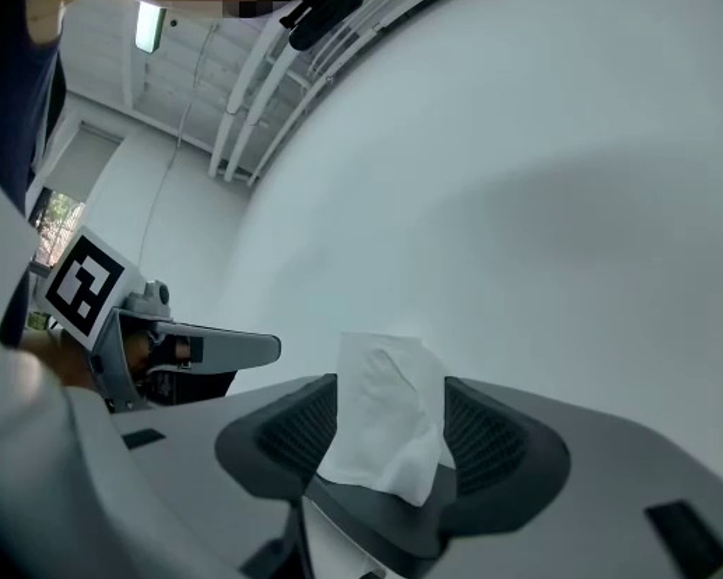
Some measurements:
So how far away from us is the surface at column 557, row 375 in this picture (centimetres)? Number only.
9.8
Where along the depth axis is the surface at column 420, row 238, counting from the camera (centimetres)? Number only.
21.3
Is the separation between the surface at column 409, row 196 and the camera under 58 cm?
yes
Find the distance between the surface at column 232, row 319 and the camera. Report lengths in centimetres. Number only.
91.0
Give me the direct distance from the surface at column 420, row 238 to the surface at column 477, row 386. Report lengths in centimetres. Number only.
16.9
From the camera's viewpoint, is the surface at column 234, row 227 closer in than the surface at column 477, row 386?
no
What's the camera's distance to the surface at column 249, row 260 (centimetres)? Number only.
91.9
